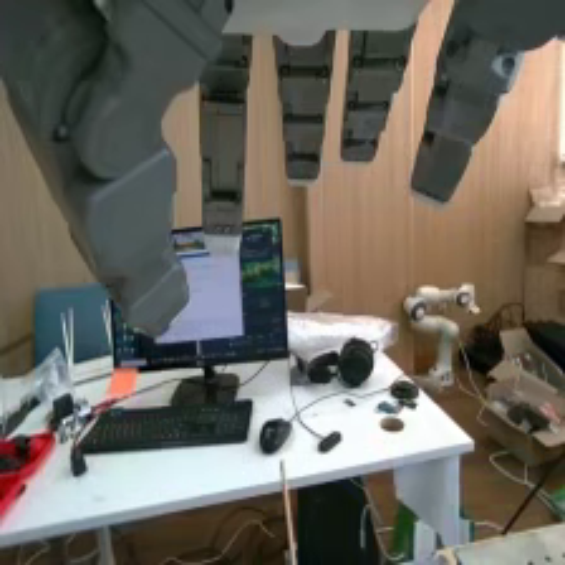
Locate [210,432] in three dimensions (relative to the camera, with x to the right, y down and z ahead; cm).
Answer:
(-19.3, 29.1, 88.2)

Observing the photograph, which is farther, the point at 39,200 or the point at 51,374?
the point at 39,200

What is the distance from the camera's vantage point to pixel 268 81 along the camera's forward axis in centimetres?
277.2

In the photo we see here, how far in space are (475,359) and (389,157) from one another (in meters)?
1.521

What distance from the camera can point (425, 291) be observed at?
8.665ft

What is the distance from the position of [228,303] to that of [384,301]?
6.553 feet

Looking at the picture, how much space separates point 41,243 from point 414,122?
302.2 centimetres

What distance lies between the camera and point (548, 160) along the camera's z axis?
10.137 feet

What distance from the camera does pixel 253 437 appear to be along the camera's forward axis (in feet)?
2.880

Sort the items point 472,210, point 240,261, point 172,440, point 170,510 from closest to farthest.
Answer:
point 170,510
point 172,440
point 240,261
point 472,210

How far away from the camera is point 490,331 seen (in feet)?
9.699

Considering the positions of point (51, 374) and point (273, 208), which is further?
point (273, 208)

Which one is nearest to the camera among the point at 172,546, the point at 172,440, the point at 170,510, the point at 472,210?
the point at 170,510

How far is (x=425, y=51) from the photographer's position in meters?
2.730

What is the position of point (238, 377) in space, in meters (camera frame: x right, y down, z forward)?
(-0.160, 0.242, 1.161)

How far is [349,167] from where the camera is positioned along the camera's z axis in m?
2.640

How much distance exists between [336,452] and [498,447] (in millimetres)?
1817

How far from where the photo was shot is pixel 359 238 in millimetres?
2715

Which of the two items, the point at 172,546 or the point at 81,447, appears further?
the point at 172,546

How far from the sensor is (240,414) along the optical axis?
3.088 ft

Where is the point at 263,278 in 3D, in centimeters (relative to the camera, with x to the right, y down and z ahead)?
(-6.9, -0.6, 106.0)

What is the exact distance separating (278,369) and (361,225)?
171.1 centimetres

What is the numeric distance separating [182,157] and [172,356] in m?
1.972
